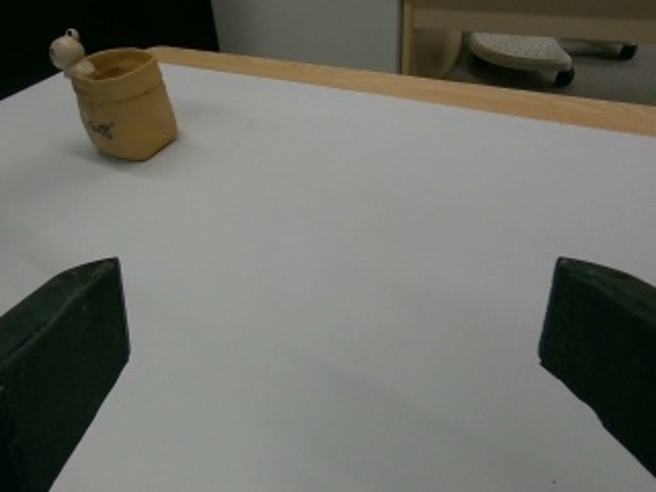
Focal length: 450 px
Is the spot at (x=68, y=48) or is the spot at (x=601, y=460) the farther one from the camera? The spot at (x=68, y=48)
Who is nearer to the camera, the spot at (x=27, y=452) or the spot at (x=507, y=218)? The spot at (x=27, y=452)
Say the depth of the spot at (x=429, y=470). Around 182 mm
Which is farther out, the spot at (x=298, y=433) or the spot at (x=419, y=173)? The spot at (x=419, y=173)
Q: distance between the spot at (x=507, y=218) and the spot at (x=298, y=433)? Around 188 mm
